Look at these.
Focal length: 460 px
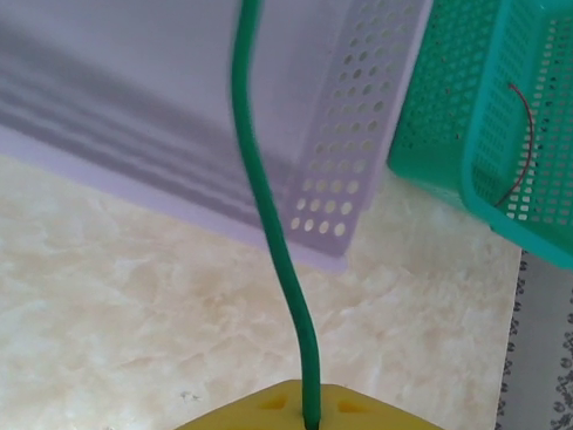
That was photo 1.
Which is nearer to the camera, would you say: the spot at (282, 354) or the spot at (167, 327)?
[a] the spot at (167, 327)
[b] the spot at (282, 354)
[a] the spot at (167, 327)
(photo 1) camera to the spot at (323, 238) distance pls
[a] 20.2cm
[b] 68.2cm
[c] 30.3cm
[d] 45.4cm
[c] 30.3cm
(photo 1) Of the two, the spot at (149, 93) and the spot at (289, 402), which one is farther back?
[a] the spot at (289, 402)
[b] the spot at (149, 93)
[b] the spot at (149, 93)
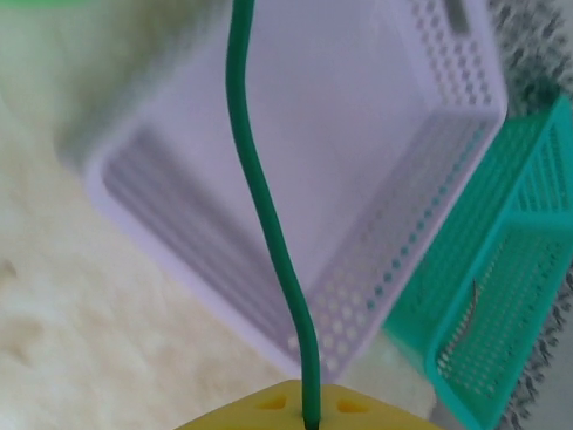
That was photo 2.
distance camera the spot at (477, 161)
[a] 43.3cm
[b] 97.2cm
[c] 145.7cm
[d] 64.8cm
[a] 43.3cm
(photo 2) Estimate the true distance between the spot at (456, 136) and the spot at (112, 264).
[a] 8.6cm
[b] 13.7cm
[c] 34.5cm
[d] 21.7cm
[c] 34.5cm
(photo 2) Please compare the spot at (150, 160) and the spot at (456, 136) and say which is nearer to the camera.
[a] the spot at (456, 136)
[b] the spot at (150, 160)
[b] the spot at (150, 160)
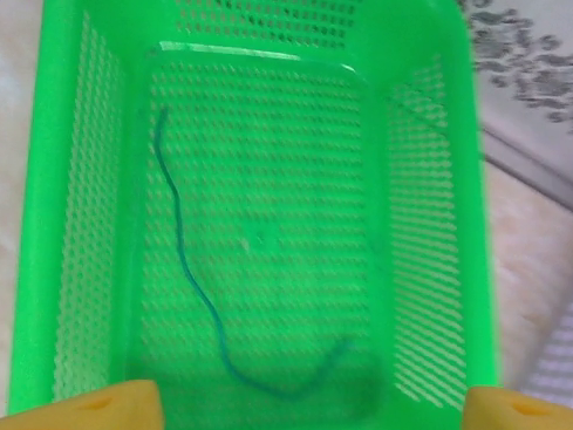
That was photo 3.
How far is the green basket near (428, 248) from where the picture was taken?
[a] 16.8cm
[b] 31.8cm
[b] 31.8cm
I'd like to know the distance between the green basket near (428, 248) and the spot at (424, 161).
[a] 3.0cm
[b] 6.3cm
[b] 6.3cm
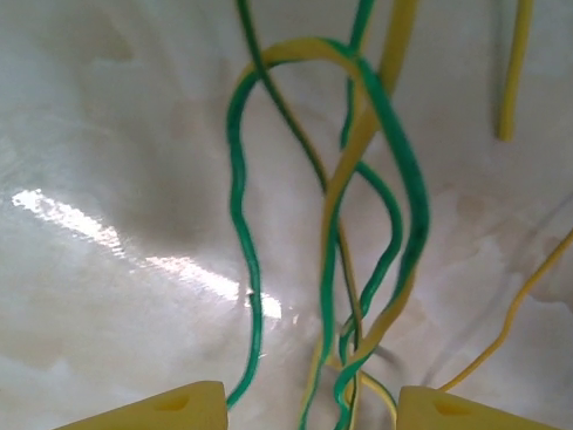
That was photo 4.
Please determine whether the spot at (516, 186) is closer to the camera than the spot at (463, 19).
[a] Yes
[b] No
[b] No
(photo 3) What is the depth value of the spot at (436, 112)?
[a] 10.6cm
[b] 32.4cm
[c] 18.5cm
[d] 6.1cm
[b] 32.4cm
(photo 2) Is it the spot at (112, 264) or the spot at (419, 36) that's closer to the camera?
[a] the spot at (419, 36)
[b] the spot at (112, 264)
[b] the spot at (112, 264)
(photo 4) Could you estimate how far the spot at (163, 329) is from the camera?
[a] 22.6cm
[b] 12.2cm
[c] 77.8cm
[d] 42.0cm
[b] 12.2cm
